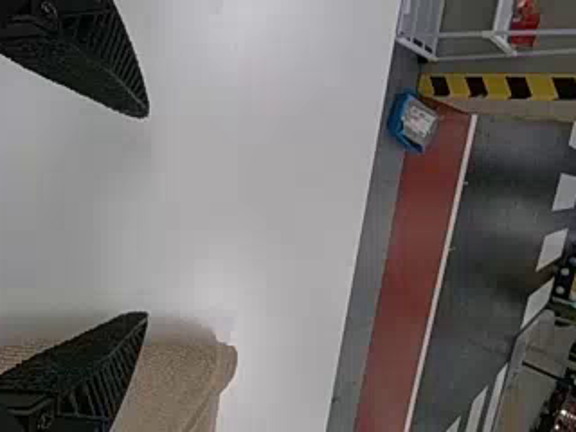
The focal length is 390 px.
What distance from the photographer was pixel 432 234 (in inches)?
102.50

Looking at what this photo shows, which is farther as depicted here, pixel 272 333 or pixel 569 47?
pixel 569 47

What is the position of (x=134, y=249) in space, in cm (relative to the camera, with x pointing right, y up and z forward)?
(-10.9, -2.4, 28.0)

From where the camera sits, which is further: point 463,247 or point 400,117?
point 463,247

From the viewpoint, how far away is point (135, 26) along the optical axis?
0.247 meters

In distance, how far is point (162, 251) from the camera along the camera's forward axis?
11.71 inches

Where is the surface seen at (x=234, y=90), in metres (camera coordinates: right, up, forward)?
(-0.041, 0.099, 0.309)

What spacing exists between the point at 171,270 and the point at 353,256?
247mm

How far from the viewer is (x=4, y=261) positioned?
227 millimetres

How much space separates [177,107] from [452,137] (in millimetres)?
2543

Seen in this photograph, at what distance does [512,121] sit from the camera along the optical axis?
10.971 ft

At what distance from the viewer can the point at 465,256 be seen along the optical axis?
3183 mm

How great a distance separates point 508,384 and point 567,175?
330.4cm

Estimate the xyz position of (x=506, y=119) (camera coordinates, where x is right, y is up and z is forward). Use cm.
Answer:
(186.6, 82.1, 322.9)

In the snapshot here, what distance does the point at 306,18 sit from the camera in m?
0.343

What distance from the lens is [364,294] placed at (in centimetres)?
216.6

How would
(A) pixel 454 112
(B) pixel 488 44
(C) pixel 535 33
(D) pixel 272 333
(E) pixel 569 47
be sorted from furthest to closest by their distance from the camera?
(A) pixel 454 112 → (B) pixel 488 44 → (E) pixel 569 47 → (C) pixel 535 33 → (D) pixel 272 333

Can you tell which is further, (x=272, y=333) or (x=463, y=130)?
(x=463, y=130)

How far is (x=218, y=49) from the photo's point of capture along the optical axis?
11.44 inches

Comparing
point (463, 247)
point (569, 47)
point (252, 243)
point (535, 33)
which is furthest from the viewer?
point (463, 247)

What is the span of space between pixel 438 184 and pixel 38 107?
2.542 metres

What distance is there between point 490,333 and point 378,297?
9.405ft

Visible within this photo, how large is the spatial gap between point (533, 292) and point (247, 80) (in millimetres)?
6776
